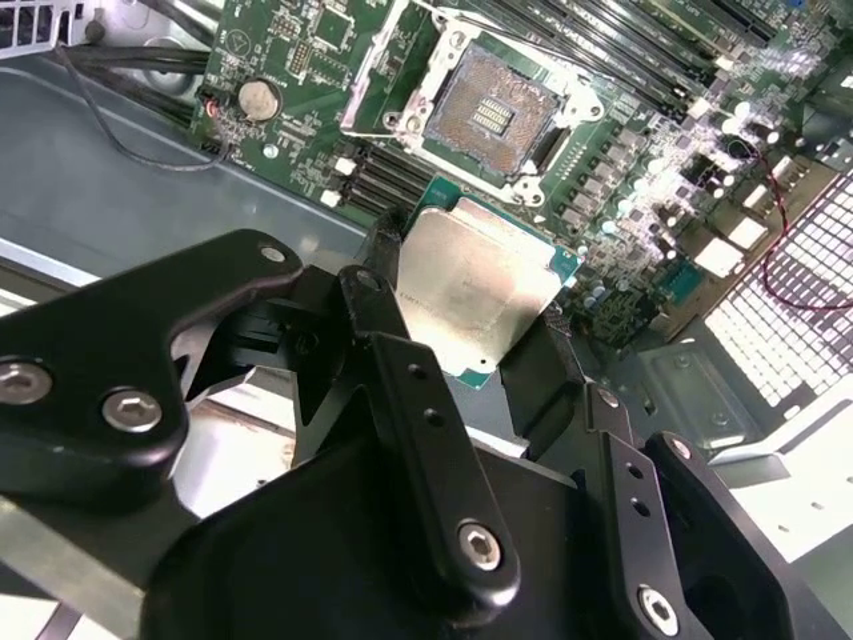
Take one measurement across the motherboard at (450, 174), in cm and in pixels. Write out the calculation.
Real size: about 30.5 cm
Edge pixels: (256, 174), (809, 174)
Size in pixels = 809 - 256 = 553 px
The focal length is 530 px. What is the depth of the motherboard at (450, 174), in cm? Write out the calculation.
Depth = focal length * real size / size in pixels = 530 * 30.5 / 553 = 29.2 cm
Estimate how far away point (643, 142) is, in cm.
28.9
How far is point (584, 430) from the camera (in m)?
0.107
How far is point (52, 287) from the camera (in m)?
0.170
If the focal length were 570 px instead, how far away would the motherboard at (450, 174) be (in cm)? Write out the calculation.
Depth = focal length * real size / size in pixels = 570 * 30.5 / 553 = 31.4 cm
